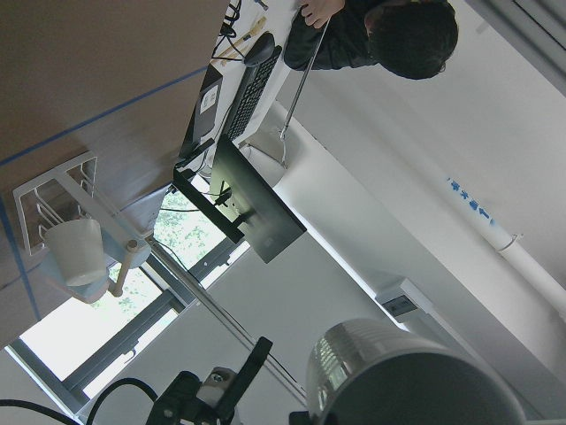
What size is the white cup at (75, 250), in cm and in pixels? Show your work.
Actual span ≈ 9.2 cm
Edges: (70, 222), (82, 284)
Span in pixels = sqrt((82 - 70)^2 + (284 - 222)^2) = 63 px
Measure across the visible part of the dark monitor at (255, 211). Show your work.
Actual span ≈ 31.0 cm
Edges: (213, 162), (286, 246)
Span in pixels = sqrt((286 - 213)^2 + (246 - 162)^2) = 111 px
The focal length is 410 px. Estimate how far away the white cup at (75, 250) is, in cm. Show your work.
Depth = focal length * actual span / span in pixels = 410 * 9.2 / 63 = 59.9 cm
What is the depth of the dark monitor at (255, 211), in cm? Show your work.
Depth = focal length * actual span / span in pixels = 410 * 31.0 / 111 = 114.5 cm
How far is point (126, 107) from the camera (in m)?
0.648
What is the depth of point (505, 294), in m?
2.398
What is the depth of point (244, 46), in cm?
105.5
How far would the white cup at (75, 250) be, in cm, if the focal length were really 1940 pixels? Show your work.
Depth = focal length * actual span / span in pixels = 1940 * 9.2 / 63 = 283.3 cm
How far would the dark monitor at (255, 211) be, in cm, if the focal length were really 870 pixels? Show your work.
Depth = focal length * actual span / span in pixels = 870 * 31.0 / 111 = 243.0 cm
